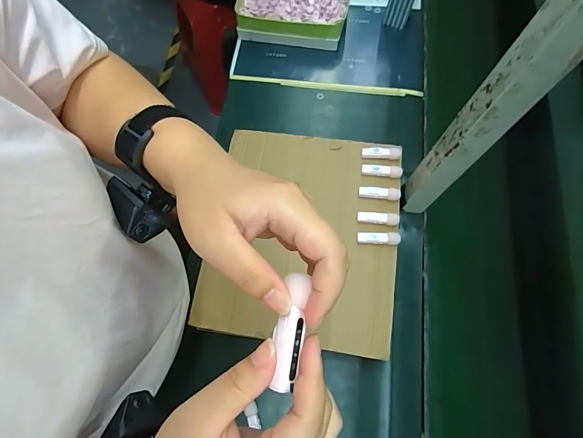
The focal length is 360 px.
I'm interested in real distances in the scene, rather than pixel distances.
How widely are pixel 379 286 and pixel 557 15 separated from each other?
37.6 cm

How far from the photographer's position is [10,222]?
0.185 metres

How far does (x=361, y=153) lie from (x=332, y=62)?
0.287 meters

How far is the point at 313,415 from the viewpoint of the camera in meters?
0.179

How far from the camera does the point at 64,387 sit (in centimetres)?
21.1

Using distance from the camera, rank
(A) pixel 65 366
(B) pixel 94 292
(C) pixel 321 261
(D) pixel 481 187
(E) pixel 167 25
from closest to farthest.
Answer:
(C) pixel 321 261
(A) pixel 65 366
(B) pixel 94 292
(D) pixel 481 187
(E) pixel 167 25

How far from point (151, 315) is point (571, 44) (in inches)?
16.23

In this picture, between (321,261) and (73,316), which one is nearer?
(321,261)

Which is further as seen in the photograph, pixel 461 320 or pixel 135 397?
pixel 461 320

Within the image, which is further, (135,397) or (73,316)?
(135,397)

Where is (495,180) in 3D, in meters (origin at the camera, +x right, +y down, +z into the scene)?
(0.392, -0.075, 0.716)

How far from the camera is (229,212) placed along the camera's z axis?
194 millimetres

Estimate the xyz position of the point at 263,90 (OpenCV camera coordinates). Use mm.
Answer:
(-62, -276, 763)

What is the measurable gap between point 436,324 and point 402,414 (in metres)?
0.226

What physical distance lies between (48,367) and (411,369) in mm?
520

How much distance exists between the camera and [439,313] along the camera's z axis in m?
0.731

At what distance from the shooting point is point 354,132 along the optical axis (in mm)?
724

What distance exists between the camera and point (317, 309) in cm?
19.1

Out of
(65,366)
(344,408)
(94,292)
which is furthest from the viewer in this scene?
(344,408)

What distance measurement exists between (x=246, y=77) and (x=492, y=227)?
1.960 feet

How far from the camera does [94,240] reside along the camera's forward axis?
0.234 metres

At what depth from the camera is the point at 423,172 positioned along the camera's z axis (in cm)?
55.9

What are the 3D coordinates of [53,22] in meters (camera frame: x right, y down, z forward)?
(-0.177, -0.145, 0.254)
